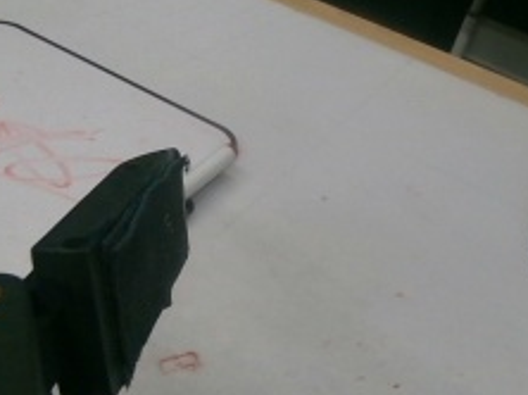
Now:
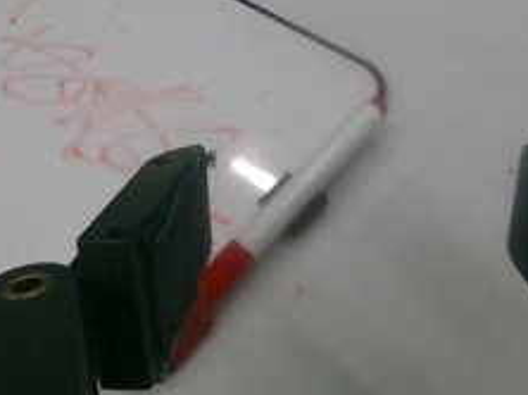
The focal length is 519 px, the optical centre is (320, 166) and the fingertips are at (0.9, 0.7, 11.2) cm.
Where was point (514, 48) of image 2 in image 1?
[327, 128]
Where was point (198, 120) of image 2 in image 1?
[90, 153]
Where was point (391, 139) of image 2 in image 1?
[238, 174]
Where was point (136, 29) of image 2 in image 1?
[36, 90]
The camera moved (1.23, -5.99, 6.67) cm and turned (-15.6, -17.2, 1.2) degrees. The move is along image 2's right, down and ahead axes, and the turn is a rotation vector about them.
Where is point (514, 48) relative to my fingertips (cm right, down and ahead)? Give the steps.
Same point in image 1: (327, 128)
Lens distortion: small
Corrected for the turn = (327, 128) rotated by (15.6, 17.2, -1.2) degrees = (492, -30)
Parallax in y = -30 − 48 = -78 px
Pixels from centre = -30 − 166 = -196 px
Depth = (focal length × move down − pixels from centre × move ahead) / parallax = (519 × (-5.99) − (-196) × 6.67) / (-78) = (-3108.81 − (-1307.32)) / (-78) = -1801.49 / (-78) = 23.1 cm
Right of the camera = (x − centre x) × depth / focal length = (514 − 320) × 23.1 / 519 = 8.6 cm
Down from the camera = (y − centre y) × depth / focal length = (48 − 166) × 23.1 / 519 = -5.3 cm
From the fingertips = (right, down, depth) − fingertips = (8.6, -5.3, 23.1) − (0.9, 0.7, 11.2) = (7.7, -6.0, 11.9) cm
If I closed now, would that point be between the fingertips? no
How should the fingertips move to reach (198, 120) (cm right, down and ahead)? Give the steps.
Same point in image 1: (90, 153)
Lens distortion: small
Corrected for the turn = (90, 153) rotated by (15.6, 17.2, -1.2) degrees = (252, 16)
Parallax in y = 16 − 120 = -104 px
Pixels from centre = 16 − 166 = -150 px
Depth = (focal length × move down − pixels from centre × move ahead) / parallax = (519 × (-5.99) − (-150) × 6.67) / (-104) = (-3108.81 − (-1000.5)) / (-104) = -2108.31 / (-104) = 20.3 cm
Right of the camera = (x − centre x) × depth / focal length = (198 − 320) × 20.3 / 519 = -4.8 cm
Down from the camera = (y − centre y) × depth / focal length = (120 − 166) × 20.3 / 519 = -1.8 cm
From the fingertips = (right, down, depth) − fingertips = (-4.8, -1.8, 20.3) − (0.9, 0.7, 11.2) = (-5.7, -2.5, 9.1) cm
If I closed now, would that point be between the fingertips? no
